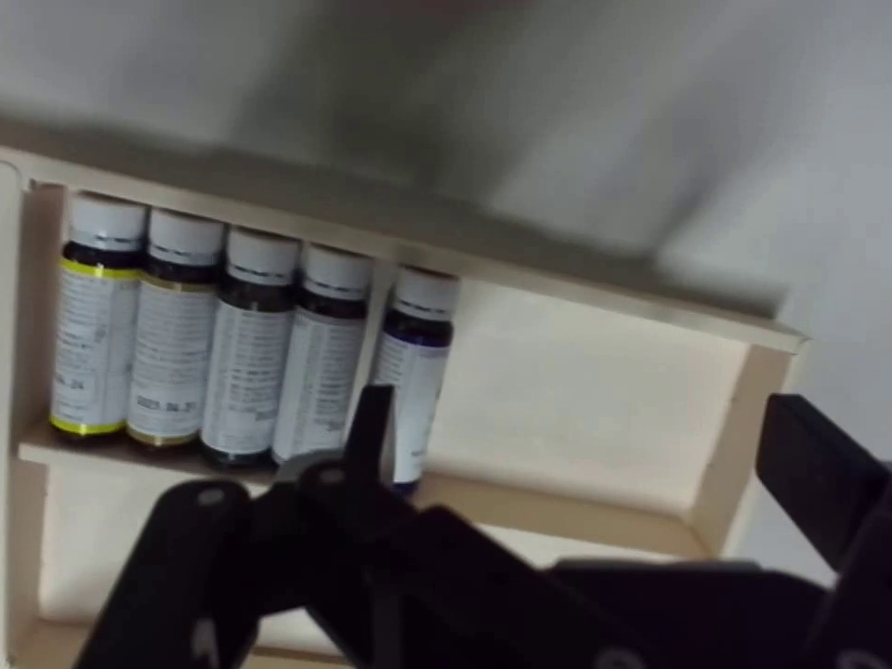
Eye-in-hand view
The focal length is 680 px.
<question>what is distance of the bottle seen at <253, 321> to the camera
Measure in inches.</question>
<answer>9 inches</answer>
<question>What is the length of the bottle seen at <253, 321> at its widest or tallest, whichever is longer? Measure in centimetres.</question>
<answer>8 centimetres</answer>
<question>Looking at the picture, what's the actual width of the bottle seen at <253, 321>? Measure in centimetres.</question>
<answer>2 centimetres</answer>
